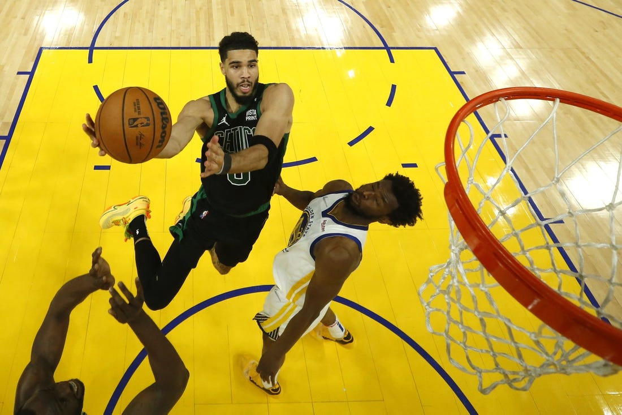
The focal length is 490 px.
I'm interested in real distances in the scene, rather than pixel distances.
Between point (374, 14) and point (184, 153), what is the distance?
157 inches

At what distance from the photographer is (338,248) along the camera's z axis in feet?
8.59

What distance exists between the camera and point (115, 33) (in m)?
6.45

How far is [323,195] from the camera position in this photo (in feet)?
10.2

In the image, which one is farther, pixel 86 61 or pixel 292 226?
pixel 86 61

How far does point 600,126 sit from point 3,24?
299 inches

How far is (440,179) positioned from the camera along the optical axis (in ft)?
16.2

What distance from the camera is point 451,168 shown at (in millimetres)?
2566

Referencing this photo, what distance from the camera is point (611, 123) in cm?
589

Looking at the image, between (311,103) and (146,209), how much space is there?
100 inches

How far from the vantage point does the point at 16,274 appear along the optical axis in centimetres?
384

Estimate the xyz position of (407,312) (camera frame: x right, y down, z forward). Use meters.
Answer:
(0.77, 0.84, 3.95)

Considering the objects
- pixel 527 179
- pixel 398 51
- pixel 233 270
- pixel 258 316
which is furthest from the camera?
pixel 398 51

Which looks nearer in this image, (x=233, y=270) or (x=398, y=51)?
(x=233, y=270)

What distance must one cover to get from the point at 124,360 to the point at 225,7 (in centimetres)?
551

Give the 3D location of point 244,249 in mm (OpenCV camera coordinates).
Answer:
(-490, 309, 3633)

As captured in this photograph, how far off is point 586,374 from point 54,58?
6.37m

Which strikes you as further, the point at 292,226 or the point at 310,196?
the point at 292,226

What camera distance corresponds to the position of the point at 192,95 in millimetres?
5574

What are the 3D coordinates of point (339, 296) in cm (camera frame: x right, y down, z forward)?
(23, 72, 399)

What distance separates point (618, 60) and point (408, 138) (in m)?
3.81

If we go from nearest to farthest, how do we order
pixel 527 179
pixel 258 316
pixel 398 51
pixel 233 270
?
pixel 258 316
pixel 233 270
pixel 527 179
pixel 398 51

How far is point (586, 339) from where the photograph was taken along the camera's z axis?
1.96 metres
